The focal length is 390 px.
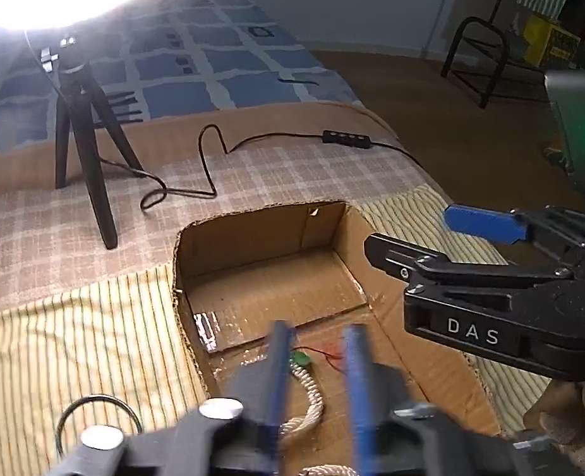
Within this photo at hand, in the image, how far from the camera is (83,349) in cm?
28.5

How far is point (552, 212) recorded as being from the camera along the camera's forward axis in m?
0.199

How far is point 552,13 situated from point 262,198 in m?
2.104

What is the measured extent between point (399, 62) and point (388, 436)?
2.107 meters

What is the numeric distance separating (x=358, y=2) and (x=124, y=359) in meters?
1.883

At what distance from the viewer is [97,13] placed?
0.251 metres

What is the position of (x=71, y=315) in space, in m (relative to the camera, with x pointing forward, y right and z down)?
(0.301, -0.197, 0.068)

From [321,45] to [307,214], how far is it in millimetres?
1683

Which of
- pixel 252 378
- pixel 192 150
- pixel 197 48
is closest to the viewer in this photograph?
pixel 252 378

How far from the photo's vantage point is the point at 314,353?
1.035ft

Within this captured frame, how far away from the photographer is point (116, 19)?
2.871 feet

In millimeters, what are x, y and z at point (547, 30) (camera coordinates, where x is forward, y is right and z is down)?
(1528, 1341, -1116)

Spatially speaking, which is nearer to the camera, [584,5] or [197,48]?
[197,48]

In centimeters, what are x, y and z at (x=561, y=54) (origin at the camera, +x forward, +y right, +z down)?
(164.8, 152.3, -105.9)

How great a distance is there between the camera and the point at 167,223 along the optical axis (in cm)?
39.9

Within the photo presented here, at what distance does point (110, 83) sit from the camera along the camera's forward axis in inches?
24.81

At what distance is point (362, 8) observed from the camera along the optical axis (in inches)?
65.46

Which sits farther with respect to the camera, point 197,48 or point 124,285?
point 197,48

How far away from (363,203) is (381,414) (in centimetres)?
40.7

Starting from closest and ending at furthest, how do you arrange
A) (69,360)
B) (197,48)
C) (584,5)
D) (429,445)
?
(429,445)
(69,360)
(197,48)
(584,5)

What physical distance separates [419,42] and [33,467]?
2308 millimetres

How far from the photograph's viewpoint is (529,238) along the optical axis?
193 mm

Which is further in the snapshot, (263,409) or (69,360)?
(69,360)
